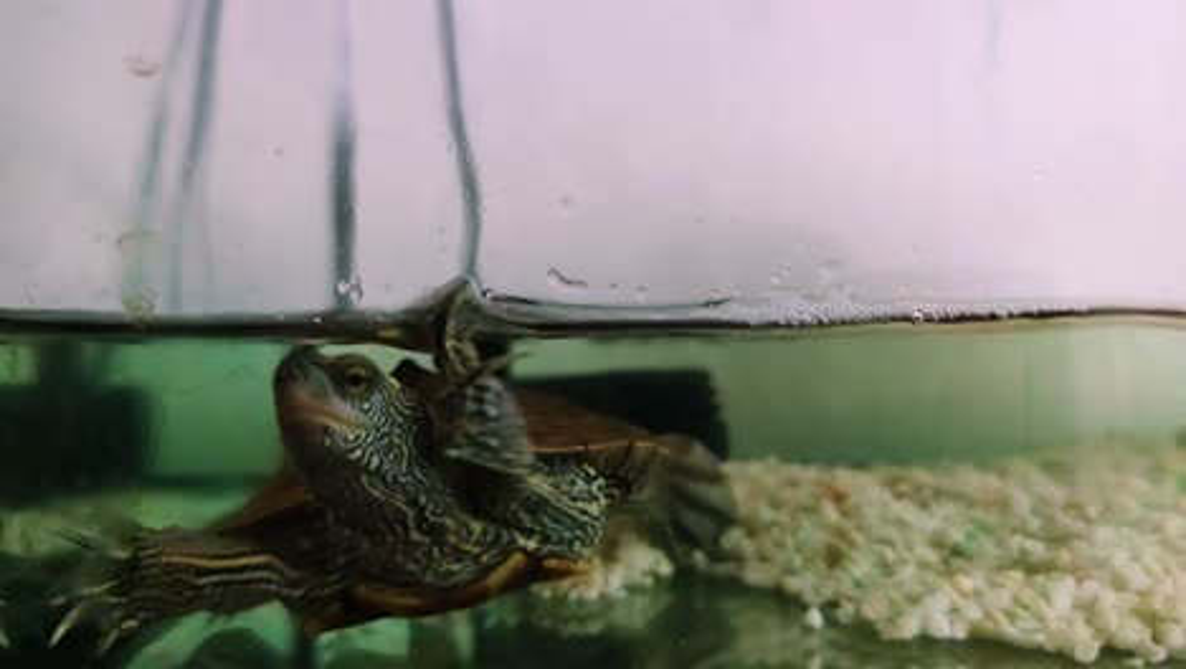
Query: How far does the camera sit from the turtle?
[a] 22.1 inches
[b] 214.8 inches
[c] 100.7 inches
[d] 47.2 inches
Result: a
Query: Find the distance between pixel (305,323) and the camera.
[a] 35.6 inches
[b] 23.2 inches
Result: b
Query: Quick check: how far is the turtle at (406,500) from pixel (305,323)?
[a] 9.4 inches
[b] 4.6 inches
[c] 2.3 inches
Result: c
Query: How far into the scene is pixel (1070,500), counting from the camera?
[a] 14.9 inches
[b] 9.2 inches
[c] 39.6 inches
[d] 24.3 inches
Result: d
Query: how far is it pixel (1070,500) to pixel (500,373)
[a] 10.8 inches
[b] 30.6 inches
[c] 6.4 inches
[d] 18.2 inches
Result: c
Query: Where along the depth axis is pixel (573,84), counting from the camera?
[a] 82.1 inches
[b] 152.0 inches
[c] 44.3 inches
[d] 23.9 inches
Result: d
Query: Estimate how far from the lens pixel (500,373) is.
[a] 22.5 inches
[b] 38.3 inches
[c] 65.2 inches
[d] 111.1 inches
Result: a
